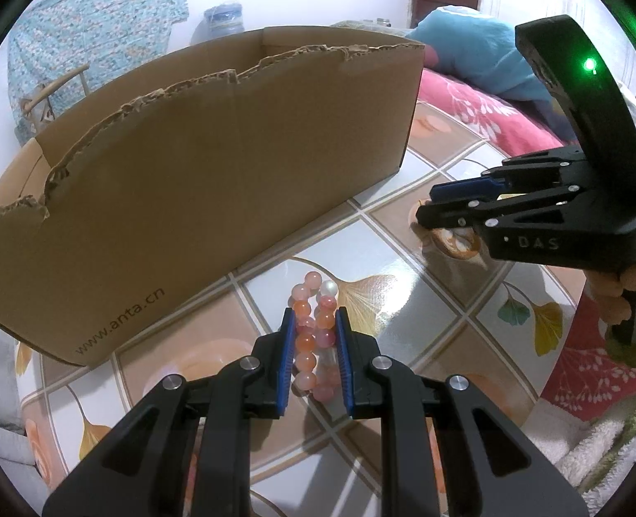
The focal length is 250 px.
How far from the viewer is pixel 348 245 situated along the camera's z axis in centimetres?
16.0

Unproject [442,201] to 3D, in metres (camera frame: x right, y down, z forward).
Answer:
(0.081, -0.037, 0.147)

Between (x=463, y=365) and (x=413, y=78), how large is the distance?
0.588ft

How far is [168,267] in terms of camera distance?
110mm

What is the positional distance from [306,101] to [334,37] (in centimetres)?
13.8

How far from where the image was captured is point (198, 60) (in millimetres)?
195

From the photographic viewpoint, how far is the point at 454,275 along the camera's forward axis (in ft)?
0.478

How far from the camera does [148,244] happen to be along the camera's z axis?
9.3 cm

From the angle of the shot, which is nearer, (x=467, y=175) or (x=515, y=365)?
(x=515, y=365)

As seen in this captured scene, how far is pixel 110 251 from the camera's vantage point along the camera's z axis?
0.080m

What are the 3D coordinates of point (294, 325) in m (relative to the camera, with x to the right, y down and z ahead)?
(-0.011, 0.030, 0.112)

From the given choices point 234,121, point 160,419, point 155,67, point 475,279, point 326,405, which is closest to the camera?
point 160,419

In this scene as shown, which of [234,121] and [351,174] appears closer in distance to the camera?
[234,121]

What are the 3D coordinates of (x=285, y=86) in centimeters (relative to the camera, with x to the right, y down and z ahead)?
(-1.3, -7.0, 8.5)

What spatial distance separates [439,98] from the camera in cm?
30.5

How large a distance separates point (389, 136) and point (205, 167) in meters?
0.129

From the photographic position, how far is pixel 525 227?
3.06 inches

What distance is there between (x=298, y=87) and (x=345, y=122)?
41 millimetres

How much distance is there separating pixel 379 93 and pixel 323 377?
0.156 metres

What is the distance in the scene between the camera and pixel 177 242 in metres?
0.105

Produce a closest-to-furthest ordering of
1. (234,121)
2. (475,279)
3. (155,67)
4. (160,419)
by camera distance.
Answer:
(160,419) → (234,121) → (475,279) → (155,67)

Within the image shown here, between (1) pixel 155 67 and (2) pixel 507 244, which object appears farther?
(1) pixel 155 67

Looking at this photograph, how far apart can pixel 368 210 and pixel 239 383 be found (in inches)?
5.69
